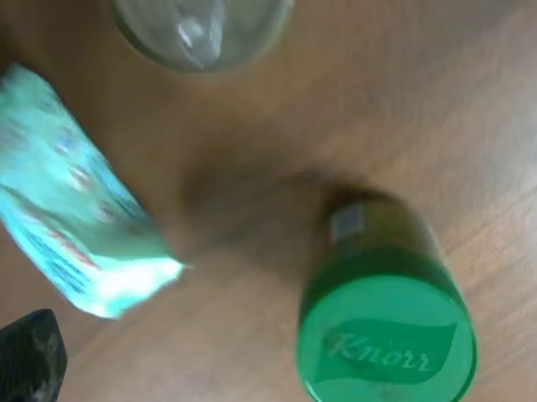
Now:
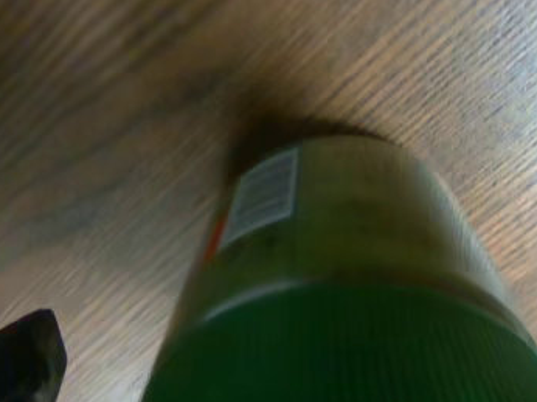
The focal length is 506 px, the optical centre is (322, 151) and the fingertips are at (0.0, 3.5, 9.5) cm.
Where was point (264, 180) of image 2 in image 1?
[346, 217]
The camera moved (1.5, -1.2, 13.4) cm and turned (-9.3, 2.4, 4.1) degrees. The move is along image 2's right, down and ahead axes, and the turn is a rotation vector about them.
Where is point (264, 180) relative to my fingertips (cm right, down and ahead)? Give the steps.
Same point in image 1: (346, 217)
Lens distortion: small
Without the rotation = (346, 217) rotated by (9.3, -2.4, -4.1) degrees = (326, 133)
Shift in x = 326 - 264 = 62 px
Pixels from centre = 326 - 322 = 4 px
Depth = (focal length * move right - pixels from centre * move ahead) / shift = (506 * 1.5 - 4 * 13.4) / 62 = (759 - 53.6) / 62 = 705.4 / 62 = 11.4 cm
Right of the camera = (x - centre x) * depth / focal length = (264 - 322) * 11.4 / 506 = -1.3 cm
Down from the camera = (y - centre y) * depth / focal length = (180 - 151) * 11.4 / 506 = 0.7 cm
Offset = (right, down, depth) - fingertips = (-1.3, 0.7, 11.4) - (0.0, 3.5, 9.5) = (-1.3, -2.8, 1.9) cm
Between the fingers? no
